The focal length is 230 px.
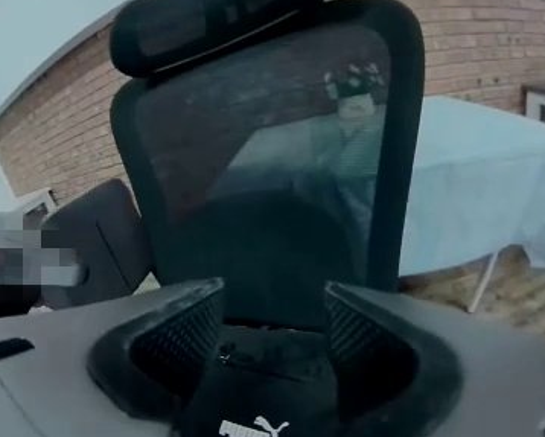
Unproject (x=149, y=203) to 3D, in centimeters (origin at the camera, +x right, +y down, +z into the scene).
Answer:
(-22.9, -2.3, 40.0)

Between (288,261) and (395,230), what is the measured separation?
0.154 metres

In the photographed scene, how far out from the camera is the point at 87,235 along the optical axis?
51.4 cm

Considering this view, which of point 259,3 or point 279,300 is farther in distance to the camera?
point 279,300

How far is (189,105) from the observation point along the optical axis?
310 mm

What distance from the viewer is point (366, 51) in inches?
8.12

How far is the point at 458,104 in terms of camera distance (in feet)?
1.927

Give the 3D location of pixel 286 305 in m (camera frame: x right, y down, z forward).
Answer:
(0.024, 0.146, 0.385)

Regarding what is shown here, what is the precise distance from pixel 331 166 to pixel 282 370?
33.4cm

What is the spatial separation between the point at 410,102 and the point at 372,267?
0.685ft

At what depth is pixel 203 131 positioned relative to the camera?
0.318 meters

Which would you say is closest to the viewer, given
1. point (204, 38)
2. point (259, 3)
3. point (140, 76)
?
point (259, 3)

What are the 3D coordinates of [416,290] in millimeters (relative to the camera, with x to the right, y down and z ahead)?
(607, 323, 900)

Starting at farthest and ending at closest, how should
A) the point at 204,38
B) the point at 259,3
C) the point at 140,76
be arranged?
the point at 140,76, the point at 204,38, the point at 259,3

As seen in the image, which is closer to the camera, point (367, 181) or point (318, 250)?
point (367, 181)

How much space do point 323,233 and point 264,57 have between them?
0.808 feet

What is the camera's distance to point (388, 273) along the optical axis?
0.290 metres

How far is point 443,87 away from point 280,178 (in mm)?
936

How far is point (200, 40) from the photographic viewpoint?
0.838 feet

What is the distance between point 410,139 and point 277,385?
38.4cm

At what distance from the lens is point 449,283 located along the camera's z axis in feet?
2.854

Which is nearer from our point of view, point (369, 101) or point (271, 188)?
point (369, 101)

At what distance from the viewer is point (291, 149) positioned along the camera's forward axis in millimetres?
285
